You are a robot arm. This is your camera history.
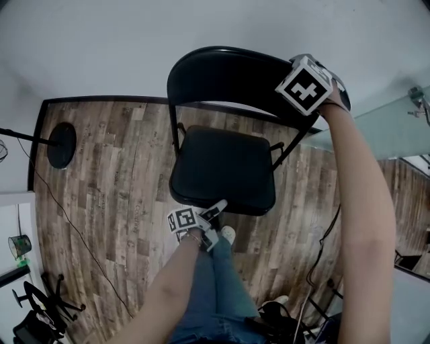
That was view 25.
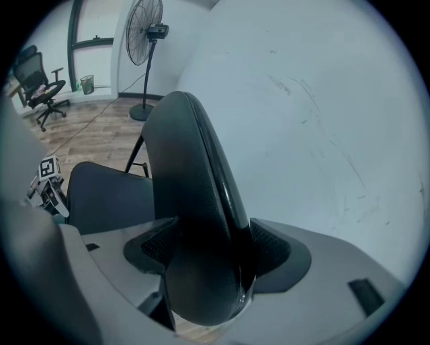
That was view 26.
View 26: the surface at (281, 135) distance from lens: 8.5in
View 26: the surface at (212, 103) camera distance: 17.9in
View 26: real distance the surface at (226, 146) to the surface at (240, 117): 4.8in
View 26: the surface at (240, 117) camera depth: 12.6in
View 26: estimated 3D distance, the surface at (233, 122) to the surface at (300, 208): 13.1in
